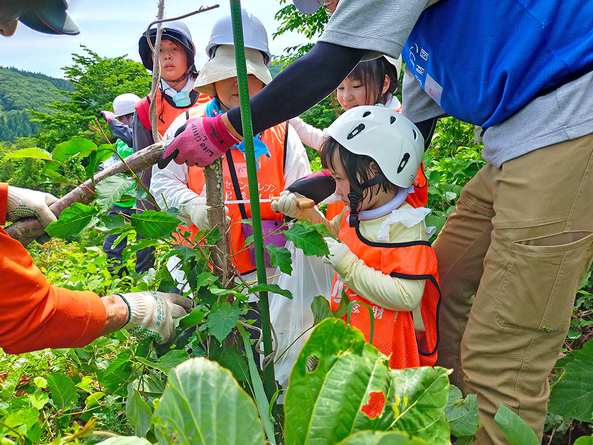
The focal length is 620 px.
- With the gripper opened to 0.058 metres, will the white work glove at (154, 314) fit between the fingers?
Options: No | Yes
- No
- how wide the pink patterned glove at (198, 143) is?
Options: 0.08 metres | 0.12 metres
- 0.12 metres
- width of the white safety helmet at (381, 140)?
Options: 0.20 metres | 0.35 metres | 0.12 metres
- 0.20 metres
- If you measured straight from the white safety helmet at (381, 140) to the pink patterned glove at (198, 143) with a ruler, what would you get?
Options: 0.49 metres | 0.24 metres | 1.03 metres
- 0.49 metres
